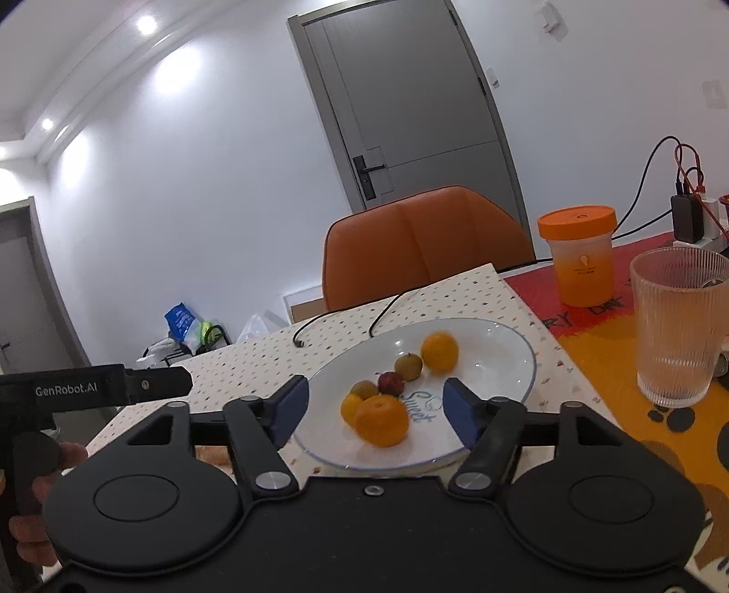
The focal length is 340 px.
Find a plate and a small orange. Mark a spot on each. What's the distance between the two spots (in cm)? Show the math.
Plate: at (497, 363), depth ≈ 28.1 cm
Small orange: at (381, 421), depth ≈ 23.5 cm
Offset in the image plane ≈ 10.7 cm
Depth offset = 28.1 - 23.5 = 4.6 cm
Distance = √(offset in the image plane² + depth offset²) = √(10.7² + 4.6²) = 11.6 cm
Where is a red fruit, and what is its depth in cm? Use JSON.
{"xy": [391, 383], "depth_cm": 30.4}
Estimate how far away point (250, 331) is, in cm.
173.6
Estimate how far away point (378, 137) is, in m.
1.590
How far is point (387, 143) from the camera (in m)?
1.599
